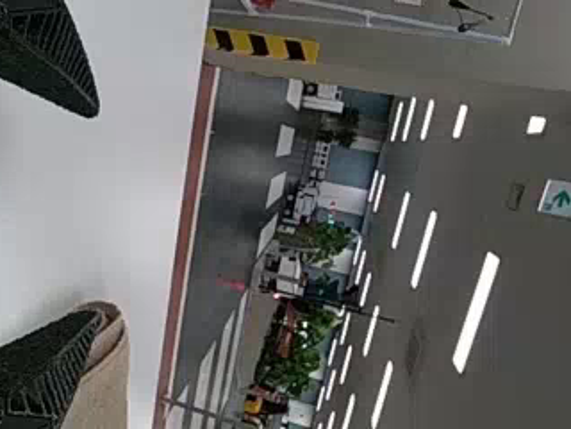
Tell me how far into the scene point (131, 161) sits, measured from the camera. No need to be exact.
15 inches
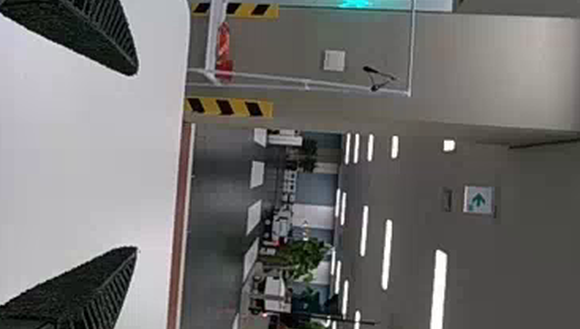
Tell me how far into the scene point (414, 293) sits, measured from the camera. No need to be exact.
192 inches
